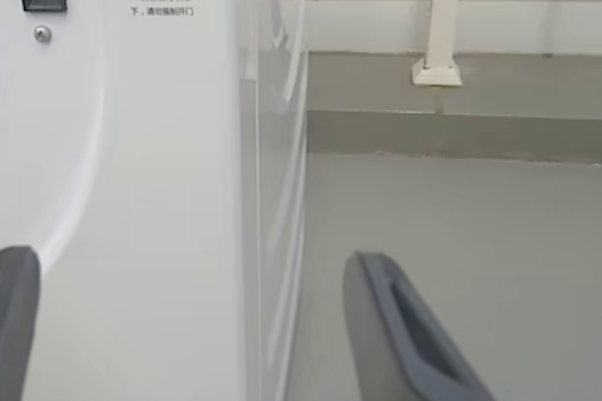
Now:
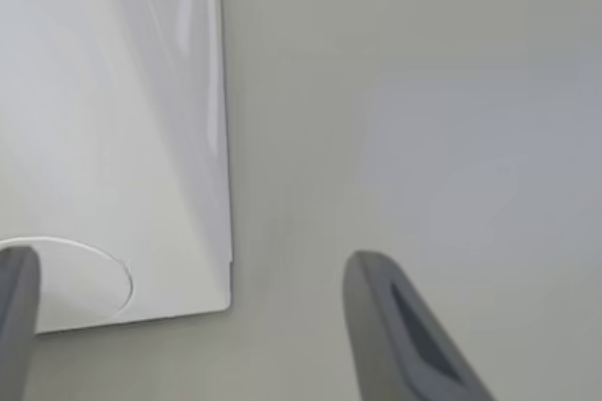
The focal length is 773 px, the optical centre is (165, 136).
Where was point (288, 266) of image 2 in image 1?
out of view
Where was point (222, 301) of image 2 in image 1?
out of view
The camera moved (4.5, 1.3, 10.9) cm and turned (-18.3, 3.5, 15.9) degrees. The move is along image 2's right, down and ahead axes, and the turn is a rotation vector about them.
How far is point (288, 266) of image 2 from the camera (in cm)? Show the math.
Same point in image 1: out of view, so can't triangulate
Depth by eye ≈ 52.1 cm
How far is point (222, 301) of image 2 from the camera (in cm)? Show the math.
Same point in image 1: out of view, so can't triangulate
Depth by eye ≈ 48.5 cm
